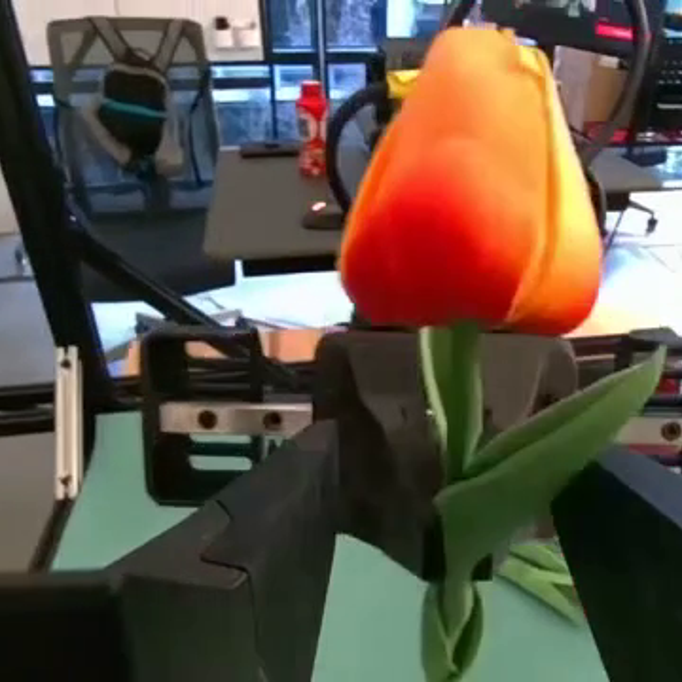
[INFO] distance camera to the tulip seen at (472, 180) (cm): 8.6
